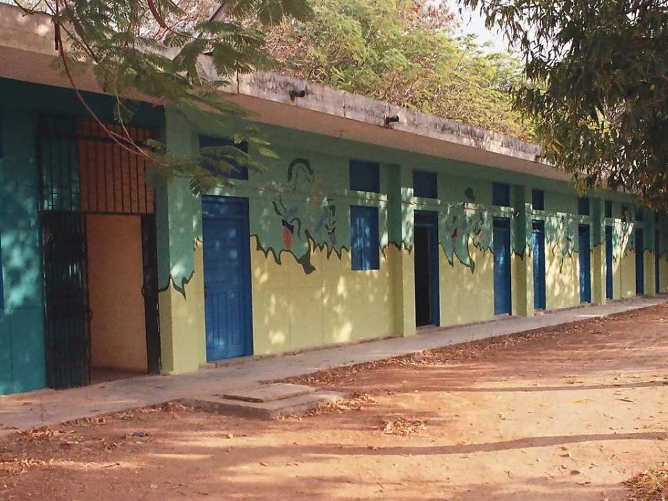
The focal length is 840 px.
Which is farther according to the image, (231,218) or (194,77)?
(231,218)

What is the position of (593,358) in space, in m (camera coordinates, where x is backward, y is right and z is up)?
(-12.03, 3.66, -1.55)

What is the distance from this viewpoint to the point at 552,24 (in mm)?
7322

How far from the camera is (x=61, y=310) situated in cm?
910

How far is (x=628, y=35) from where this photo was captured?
6676 mm

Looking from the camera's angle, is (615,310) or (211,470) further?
(615,310)

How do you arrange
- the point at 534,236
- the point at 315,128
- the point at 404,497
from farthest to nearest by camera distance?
the point at 534,236
the point at 315,128
the point at 404,497

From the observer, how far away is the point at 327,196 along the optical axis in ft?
43.4

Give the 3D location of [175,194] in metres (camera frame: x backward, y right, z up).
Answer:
(-10.22, -1.94, 0.67)

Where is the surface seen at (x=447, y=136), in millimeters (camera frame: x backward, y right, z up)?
(-14021, 1843, 1853)

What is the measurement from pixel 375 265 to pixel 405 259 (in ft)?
2.17

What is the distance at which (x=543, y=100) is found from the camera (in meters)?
7.46

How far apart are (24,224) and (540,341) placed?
9.15m

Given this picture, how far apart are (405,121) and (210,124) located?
3.48 m

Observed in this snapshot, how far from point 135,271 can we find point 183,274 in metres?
0.66

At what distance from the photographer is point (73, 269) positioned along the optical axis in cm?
921

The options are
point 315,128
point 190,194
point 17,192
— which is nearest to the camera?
point 17,192

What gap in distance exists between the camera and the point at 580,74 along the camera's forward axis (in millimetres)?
6711

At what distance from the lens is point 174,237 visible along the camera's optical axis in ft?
33.6

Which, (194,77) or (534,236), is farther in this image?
(534,236)

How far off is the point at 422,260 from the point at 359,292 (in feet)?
11.5

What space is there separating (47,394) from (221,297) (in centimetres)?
309

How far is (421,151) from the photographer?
49.9 ft
